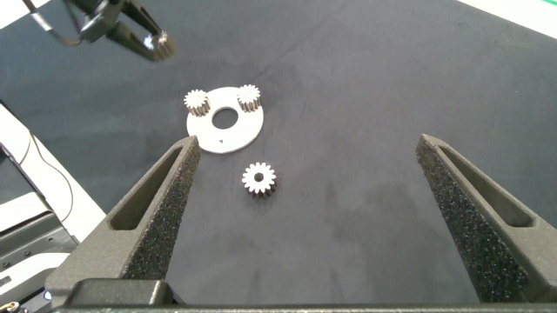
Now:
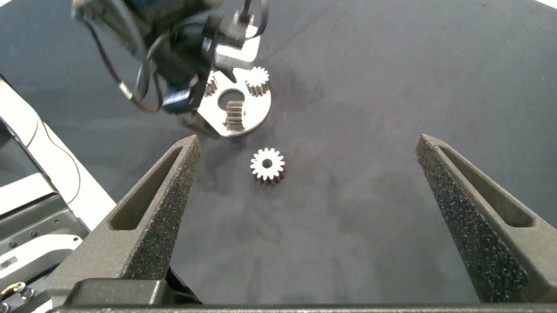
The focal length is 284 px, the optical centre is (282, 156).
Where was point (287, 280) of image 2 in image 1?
[280, 291]
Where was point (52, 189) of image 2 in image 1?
[47, 208]
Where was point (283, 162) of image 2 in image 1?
[274, 175]
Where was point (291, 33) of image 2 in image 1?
[279, 52]
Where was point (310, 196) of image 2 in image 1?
[301, 207]
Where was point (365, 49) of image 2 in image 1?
[350, 67]
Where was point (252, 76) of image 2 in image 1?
[244, 94]
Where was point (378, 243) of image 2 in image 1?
[367, 252]
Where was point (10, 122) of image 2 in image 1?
[4, 142]
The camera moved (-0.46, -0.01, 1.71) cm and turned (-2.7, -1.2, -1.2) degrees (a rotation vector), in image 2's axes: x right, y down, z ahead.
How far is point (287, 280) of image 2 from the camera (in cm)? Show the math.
Same point in image 1: (280, 291)
Lens distortion: small
Without the rotation = (280, 291) rotated by (2.7, 1.2, 1.2) degrees = (283, 275)
Parallax in y = 275 - 280 = -5 px, too small to triangulate
Depth by eye ≈ 37.9 cm
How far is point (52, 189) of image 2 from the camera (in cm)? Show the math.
Same point in image 1: (47, 208)
Lens distortion: small
Without the rotation = (47, 208) rotated by (2.7, 1.2, 1.2) degrees = (58, 189)
Parallax in x = 58 - 52 = 6 px, too small to triangulate
Depth by eye ≈ 47.8 cm
